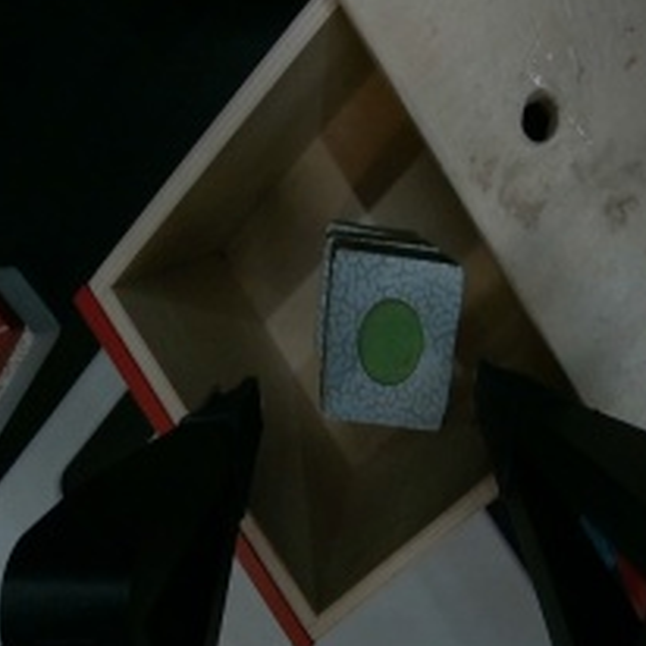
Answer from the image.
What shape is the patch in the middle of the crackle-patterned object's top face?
An oval.
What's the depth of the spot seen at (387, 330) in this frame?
14.1 cm
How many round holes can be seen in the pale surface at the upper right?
There is one round hole.
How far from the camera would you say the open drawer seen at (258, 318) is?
25.2 cm
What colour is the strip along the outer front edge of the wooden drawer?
The strip is red.
